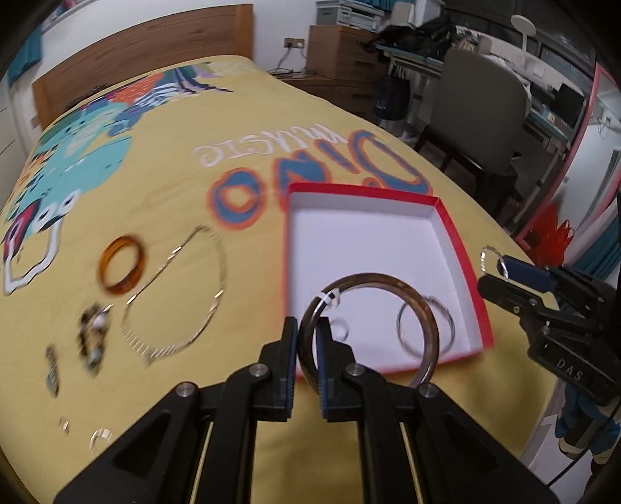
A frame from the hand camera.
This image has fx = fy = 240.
farther item, the red box seen at (462, 248) vs the point at (419, 170): point at (419, 170)
closest between the point at (503, 324) and the point at (428, 108): point at (503, 324)
the point at (391, 231) z-depth (millimetres): 284
the point at (424, 91) depth value (millimetres): 1251
range to the point at (294, 66) (millimetres): 1360
sensor-to-point at (236, 116) distance (millimetres): 484
